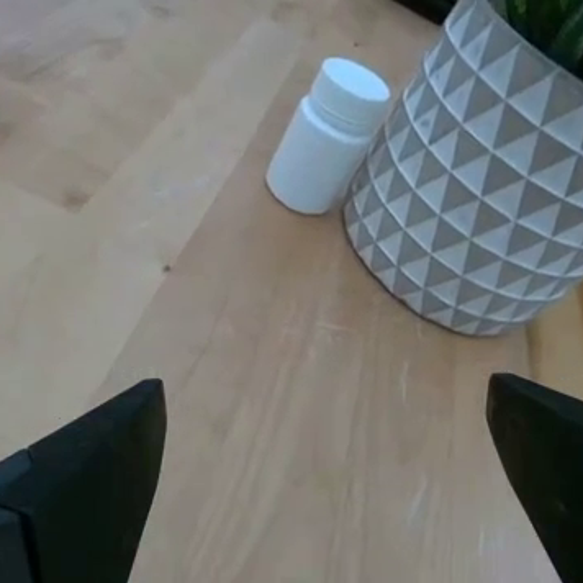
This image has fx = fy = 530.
> How far must the end effector travel sideways and vertically to aim directly at the plant pot at column 516, row 177? Measure in m. Use signs: + is right and down.
(+0.086, -0.030)
> If the end effector should aim straight at the bottle at column 341, row 112, what in-plane move is needed? Measure in m. Count right and down as positive.
(+0.020, -0.054)
